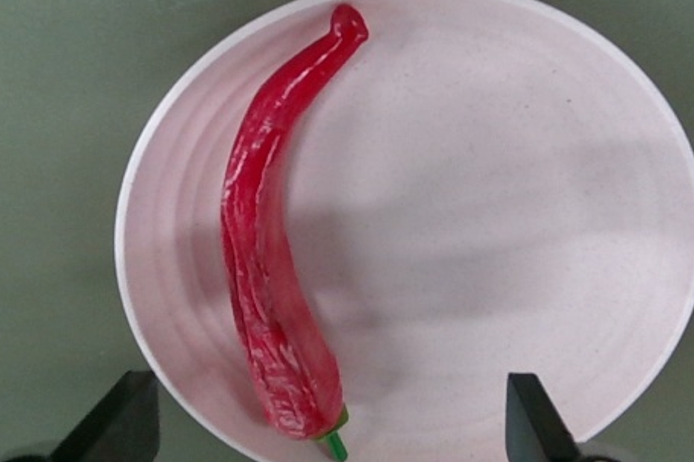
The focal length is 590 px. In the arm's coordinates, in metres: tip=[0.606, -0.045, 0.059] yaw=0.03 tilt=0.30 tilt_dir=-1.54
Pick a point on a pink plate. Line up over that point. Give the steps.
Pink plate: pixel (496, 201)
Going straight down, the gripper lands at: (343, 267)
Gap right in the picture: about 0.056 m
Gap up in the picture: about 0.026 m
Picture right, in the arm's axes = (cos(yaw), sin(yaw)) = (cos(0.03), sin(0.03)) = (1.000, 0.030)
Picture up, in the arm's axes = (-sin(yaw), cos(yaw)) = (-0.030, 1.000)
Move = gap right * picture right + gap up * picture up = 0.056 * (1.000, 0.030) + 0.026 * (-0.030, 1.000) = (0.055, 0.028) m
New position = tip + move = (0.606, -0.045) + (0.055, 0.028) = (0.661, -0.017) m
Length of the move = sqrt(0.055^2 + 0.028^2) = 0.062 m
Already lined up (within 0.02 m)? 0.062 >= 0.02, so no
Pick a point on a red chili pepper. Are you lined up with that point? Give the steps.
Red chili pepper: pixel (294, 368)
Going straight down, the gripper lands at: (343, 267)
Gap right in the picture: about -0.017 m
Gap up in the picture: about -0.023 m
Picture right, in the arm's axes = (cos(yaw), sin(yaw)) = (cos(0.03), sin(0.03)) = (1.000, 0.030)
Picture up, in the arm's axes = (-sin(yaw), cos(yaw)) = (-0.030, 1.000)
Move = gap right * picture right + gap up * picture up = -0.017 * (1.000, 0.030) + (-0.023) * (-0.030, 1.000) = (-0.016, -0.024) m
New position = tip + move = (0.606, -0.045) + (-0.016, -0.024) = (0.590, -0.069) m
Length of the move = sqrt((-0.016)^2 + (-0.024)^2) = 0.029 m
Lined up (within 0.02 m)? 0.029 >= 0.02, so no
